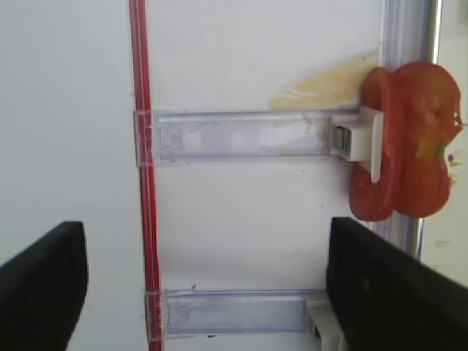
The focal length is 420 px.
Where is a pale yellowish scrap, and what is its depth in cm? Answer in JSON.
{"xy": [319, 96], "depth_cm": 28.6}
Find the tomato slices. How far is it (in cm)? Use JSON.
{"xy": [405, 163], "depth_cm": 25.3}
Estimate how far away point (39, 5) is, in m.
0.279
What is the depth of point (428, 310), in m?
0.071
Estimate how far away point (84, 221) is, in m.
0.310
